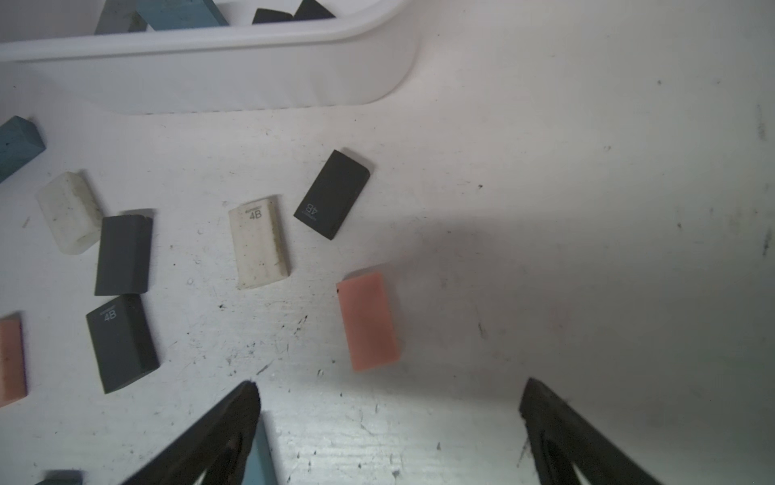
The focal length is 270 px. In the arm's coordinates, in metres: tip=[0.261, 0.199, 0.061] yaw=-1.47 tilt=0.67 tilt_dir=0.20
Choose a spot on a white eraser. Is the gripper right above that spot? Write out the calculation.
White eraser: pixel (259, 256)
Going straight down, the gripper lands at: (398, 361)
Error right in the image ≈ -0.078 m
Error up in the image ≈ 0.052 m
Image right, in the arm's axes = (cos(yaw), sin(yaw)) = (cos(-1.47), sin(-1.47)) = (0.101, -0.995)
Image up, in the arm's axes = (-sin(yaw), cos(yaw)) = (0.995, 0.101)
Move = error right × image right + error up × image up = -0.078 × (0.101, -0.995) + 0.052 × (0.995, 0.101) = (0.044, 0.083) m
Target = tip + move = (0.261, 0.199) + (0.044, 0.083) = (0.305, 0.282) m
Length of the move = √(0.044² + 0.083²) = 0.094 m
Lined up (within 0.02 m)? 0.094 ≥ 0.02, so no
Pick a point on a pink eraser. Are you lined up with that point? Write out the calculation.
Pink eraser: pixel (372, 344)
Going straight down, the gripper lands at: (398, 361)
Error right in the image ≈ -0.013 m
Error up in the image ≈ 0.009 m
Image right, in the arm's axes = (cos(yaw), sin(yaw)) = (cos(-1.47), sin(-1.47)) = (0.101, -0.995)
Image up, in the arm's axes = (-sin(yaw), cos(yaw)) = (0.995, 0.101)
Move = error right × image right + error up × image up = -0.013 × (0.101, -0.995) + 0.009 × (0.995, 0.101) = (0.008, 0.014) m
Target = tip + move = (0.261, 0.199) + (0.008, 0.014) = (0.269, 0.213) m
Length of the move = √(0.008² + 0.014²) = 0.016 m
Lined up (within 0.02 m)? 0.016 < 0.02, so yes
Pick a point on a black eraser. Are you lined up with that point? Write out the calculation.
Black eraser: pixel (329, 199)
Going straight down, the gripper lands at: (398, 361)
Error right in the image ≈ -0.039 m
Error up in the image ≈ 0.083 m
Image right, in the arm's axes = (cos(yaw), sin(yaw)) = (cos(-1.47), sin(-1.47)) = (0.101, -0.995)
Image up, in the arm's axes = (-sin(yaw), cos(yaw)) = (0.995, 0.101)
Move = error right × image right + error up × image up = -0.039 × (0.101, -0.995) + 0.083 × (0.995, 0.101) = (0.079, 0.047) m
Target = tip + move = (0.261, 0.199) + (0.079, 0.047) = (0.340, 0.246) m
Length of the move = √(0.079² + 0.047²) = 0.092 m
Lined up (within 0.02 m)? 0.092 ≥ 0.02, so no
